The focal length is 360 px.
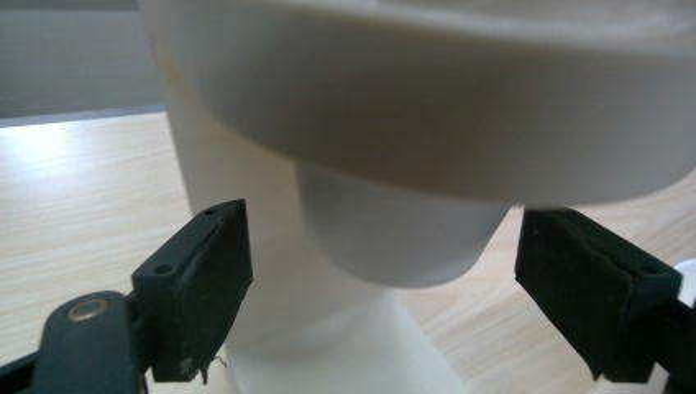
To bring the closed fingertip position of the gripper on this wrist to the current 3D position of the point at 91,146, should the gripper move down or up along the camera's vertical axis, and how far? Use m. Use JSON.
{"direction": "up", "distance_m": 0.062}

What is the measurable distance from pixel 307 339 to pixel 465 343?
96mm

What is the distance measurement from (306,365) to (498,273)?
15.9cm

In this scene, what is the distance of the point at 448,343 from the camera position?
215mm

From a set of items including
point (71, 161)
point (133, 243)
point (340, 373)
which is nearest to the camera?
point (340, 373)

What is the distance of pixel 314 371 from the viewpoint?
19.2 centimetres

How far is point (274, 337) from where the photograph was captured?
20.5 centimetres

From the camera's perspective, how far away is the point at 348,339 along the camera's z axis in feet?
0.681

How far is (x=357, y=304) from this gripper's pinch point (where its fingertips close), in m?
0.128

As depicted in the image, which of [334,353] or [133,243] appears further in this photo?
[133,243]

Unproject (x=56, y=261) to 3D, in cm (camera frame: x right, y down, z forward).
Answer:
(-20.4, 4.5, 24.7)

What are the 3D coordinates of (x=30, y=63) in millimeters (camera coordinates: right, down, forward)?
(-972, -410, 1083)

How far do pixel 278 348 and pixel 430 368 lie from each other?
0.283ft

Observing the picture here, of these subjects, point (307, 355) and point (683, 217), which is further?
point (683, 217)

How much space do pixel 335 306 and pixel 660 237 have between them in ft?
1.027

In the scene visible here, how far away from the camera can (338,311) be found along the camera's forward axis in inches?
8.68

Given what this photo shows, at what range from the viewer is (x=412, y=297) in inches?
9.56

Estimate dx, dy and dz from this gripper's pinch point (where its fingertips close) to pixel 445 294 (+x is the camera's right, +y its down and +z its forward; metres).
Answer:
(0.058, 0.060, 0.134)

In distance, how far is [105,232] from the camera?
274 mm

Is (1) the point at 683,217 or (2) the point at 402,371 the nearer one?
(2) the point at 402,371

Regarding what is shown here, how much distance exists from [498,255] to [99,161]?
387 millimetres

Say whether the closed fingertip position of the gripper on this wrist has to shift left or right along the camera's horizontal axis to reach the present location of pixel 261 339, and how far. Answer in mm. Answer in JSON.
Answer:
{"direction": "left", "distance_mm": 59}

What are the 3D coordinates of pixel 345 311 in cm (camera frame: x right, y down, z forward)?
(-0.2, 7.1, 22.1)

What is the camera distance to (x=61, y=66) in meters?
1.101

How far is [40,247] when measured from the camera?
25.8cm

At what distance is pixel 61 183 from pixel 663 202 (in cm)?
60.2

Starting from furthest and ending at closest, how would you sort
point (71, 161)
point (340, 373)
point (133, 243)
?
point (71, 161)
point (133, 243)
point (340, 373)
